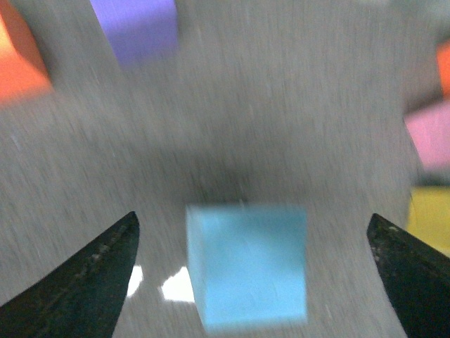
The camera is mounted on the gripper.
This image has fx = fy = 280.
Prompt: Which arrow key, right or left, moves a cursor on this image from the yellow cube at pixel (429, 222) toward the blue block at pixel (139, 28)?
Response: left

Prompt: To move the yellow cube at pixel (429, 222) onto the spot of the blue block at pixel (139, 28) by the shortest path, which way does it go in the image, left or right?
Response: left

